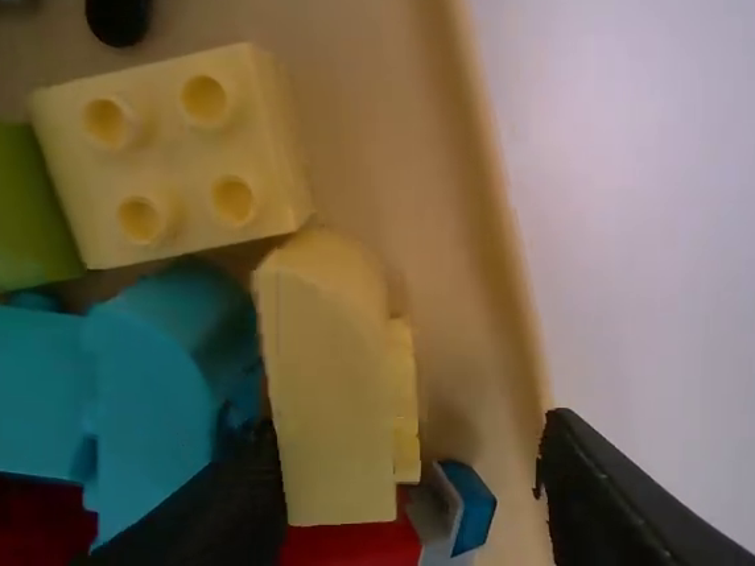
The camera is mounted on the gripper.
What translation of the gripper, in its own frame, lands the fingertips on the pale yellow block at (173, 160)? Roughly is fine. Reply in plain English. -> To get to the pale yellow block at (173, 160): 2 inches left, 2 inches up and 1 inch forward.
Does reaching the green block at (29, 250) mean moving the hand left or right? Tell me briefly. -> Left, no doubt.
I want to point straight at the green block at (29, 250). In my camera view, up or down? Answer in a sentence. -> It's up.
